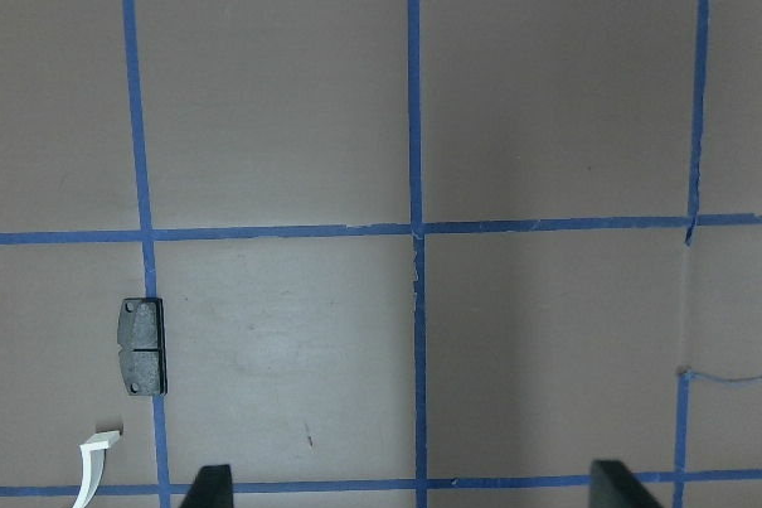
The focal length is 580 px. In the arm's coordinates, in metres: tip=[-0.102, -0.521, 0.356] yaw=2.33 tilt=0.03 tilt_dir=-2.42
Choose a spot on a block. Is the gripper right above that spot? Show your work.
Block: pixel (141, 347)
Going straight down, the gripper lands at: (379, 292)
Offset right in the picture: about -0.213 m
Offset up in the picture: about -0.043 m
Picture right, in the arm's axes = (cos(yaw), sin(yaw)) = (cos(2.33), sin(2.33)) = (-0.688, 0.725)
Picture up, in the arm's axes = (-sin(yaw), cos(yaw)) = (-0.725, -0.688)
Move = offset right * picture right + offset up * picture up = -0.213 * (-0.688, 0.725) + (-0.043) * (-0.725, -0.688) = (0.178, -0.125) m
Goal = tip + move = (-0.102, -0.521) + (0.178, -0.125) = (0.076, -0.646) m
Distance to move = sqrt(0.178^2 + (-0.125)^2) = 0.218 m
Lined up (within 0.02 m)? 0.218 >= 0.02, so no
